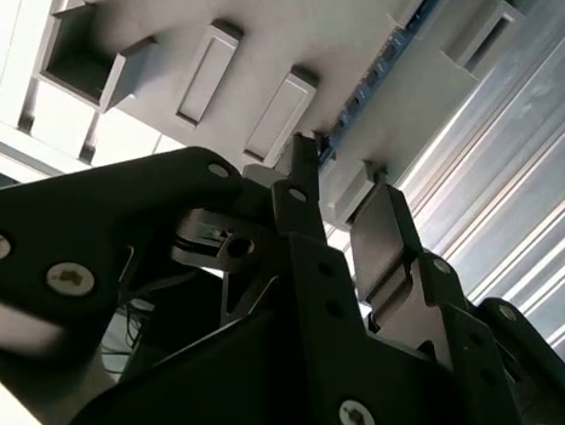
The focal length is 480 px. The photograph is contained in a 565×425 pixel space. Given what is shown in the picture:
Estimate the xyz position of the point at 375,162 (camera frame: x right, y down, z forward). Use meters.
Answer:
(0.056, -0.030, 0.290)

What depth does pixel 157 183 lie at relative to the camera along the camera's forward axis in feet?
0.33

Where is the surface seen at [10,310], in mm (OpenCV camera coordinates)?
(-36, 13, 64)

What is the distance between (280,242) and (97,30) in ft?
0.72

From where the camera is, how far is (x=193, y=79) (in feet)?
0.86

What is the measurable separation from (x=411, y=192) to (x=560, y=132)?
0.09 meters

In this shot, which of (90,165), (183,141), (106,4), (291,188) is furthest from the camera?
(90,165)

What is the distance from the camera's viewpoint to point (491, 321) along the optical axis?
0.386ft

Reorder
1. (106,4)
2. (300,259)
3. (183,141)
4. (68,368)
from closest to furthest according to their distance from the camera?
(68,368) < (300,259) < (106,4) < (183,141)

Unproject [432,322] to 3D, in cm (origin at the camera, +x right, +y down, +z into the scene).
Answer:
(3.2, 2.3, 10.1)

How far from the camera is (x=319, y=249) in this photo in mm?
98

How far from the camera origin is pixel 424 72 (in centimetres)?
26.0

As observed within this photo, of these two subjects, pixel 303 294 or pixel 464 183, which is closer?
pixel 303 294

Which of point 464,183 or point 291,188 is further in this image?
point 464,183

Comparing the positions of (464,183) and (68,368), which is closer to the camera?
(68,368)

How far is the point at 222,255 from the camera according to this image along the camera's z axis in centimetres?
11.3

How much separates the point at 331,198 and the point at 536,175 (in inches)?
5.06

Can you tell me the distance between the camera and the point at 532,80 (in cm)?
26.2

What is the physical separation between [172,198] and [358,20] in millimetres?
189

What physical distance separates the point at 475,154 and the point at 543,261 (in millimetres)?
99

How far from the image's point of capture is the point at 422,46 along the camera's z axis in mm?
253

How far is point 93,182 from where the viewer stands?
0.09 meters
